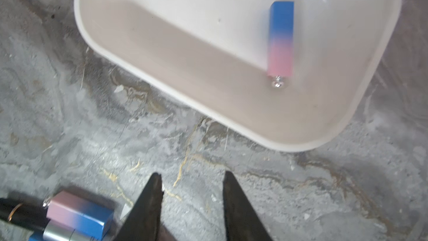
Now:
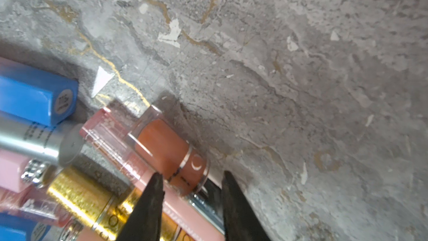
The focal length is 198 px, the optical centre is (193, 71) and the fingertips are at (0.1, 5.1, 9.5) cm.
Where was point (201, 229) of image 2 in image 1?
out of view
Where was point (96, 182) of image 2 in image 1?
out of view
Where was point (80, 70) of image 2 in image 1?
[115, 204]
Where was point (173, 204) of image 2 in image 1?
out of view
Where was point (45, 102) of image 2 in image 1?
[100, 227]
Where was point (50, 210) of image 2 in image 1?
out of view
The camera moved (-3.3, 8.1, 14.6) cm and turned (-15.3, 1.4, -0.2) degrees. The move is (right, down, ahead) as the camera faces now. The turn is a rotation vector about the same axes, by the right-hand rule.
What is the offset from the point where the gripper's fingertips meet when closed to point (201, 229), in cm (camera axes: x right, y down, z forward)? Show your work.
Match in image 1: out of view, so can't triangulate
Depth by eye ~ 10.7 cm
Right of the camera ~ 0.4 cm
Down from the camera ~ 8.0 cm
From the fingertips = (right, down, depth) - fingertips = (0.4, 8.0, 10.7) - (0.1, 5.1, 9.5) = (0.3, 2.9, 1.2) cm
If I closed now, would that point be between the fingertips? no
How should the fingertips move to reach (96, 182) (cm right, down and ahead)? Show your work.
Match in image 1: out of view, so can't triangulate
Depth by eye ~ 12.9 cm
Right of the camera ~ -6.3 cm
Down from the camera ~ 6.8 cm
From the fingertips = (right, down, depth) - fingertips = (-6.3, 6.8, 12.9) - (0.1, 5.1, 9.5) = (-6.4, 1.7, 3.4) cm
If I closed now, would that point be between the fingertips? no
